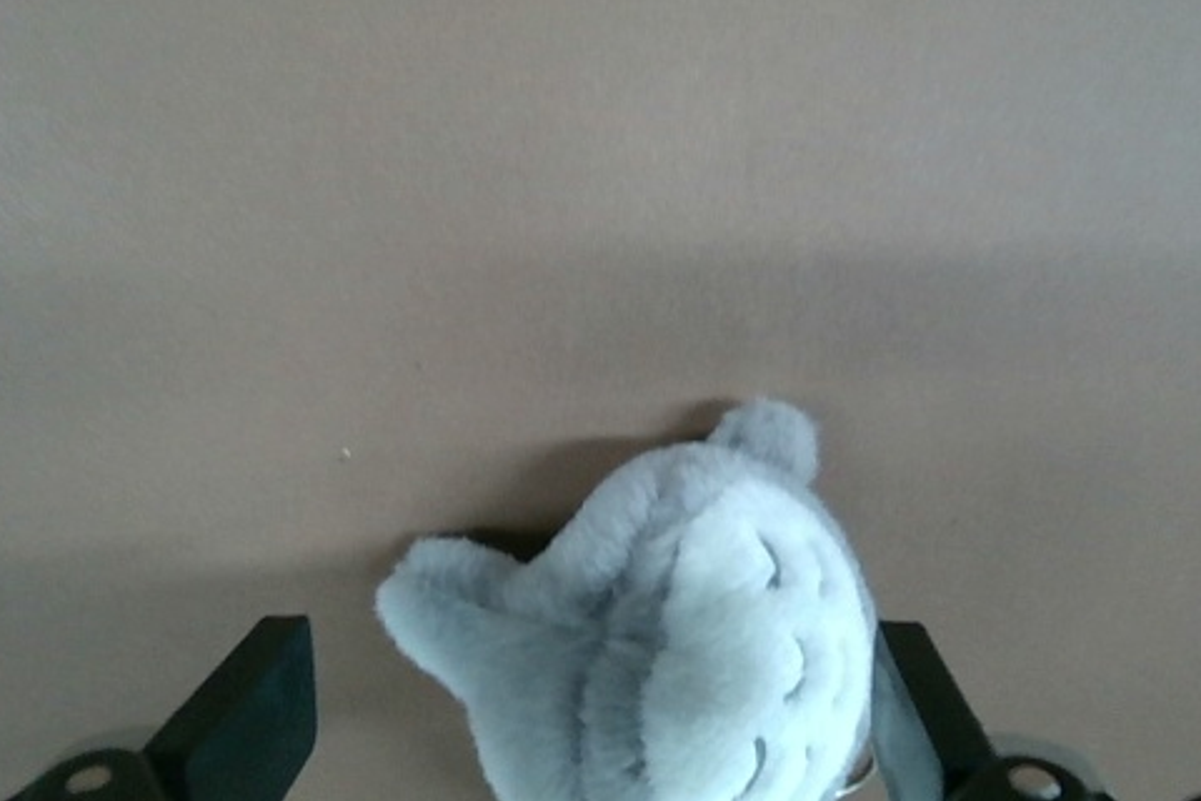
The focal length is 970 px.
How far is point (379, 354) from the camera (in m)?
0.218
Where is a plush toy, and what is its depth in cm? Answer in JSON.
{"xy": [659, 677], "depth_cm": 16.7}
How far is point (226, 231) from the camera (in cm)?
20.7
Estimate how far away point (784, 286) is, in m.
0.244
